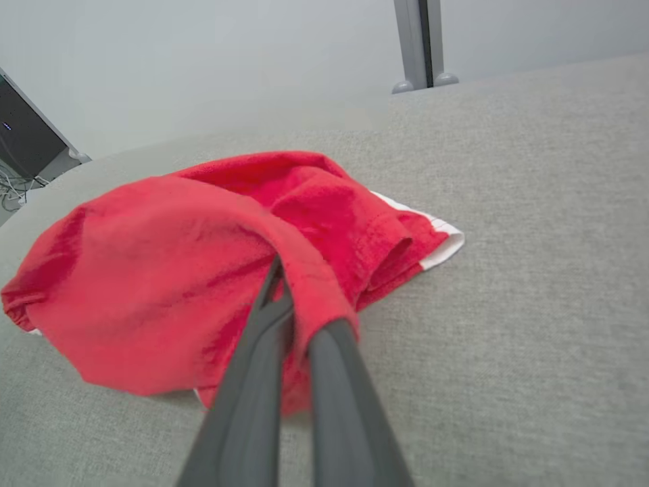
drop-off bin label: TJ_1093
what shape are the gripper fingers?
long and narrow, tapering towards the tips
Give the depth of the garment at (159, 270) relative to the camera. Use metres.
0.160 m.
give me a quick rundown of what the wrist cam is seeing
A crumpled red cloth with some white edging lies on a grey surface, and dark gripper fingers are pinching a fold of it. Behind it is a pale wall or panel with a metal upright, and there are some cables and a dark panel at the far left.
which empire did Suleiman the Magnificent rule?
the Ottoman Empire
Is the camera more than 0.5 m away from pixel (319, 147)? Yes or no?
No.
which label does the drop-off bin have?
TJ_1093
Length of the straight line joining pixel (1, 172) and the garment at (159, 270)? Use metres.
2.141 m.
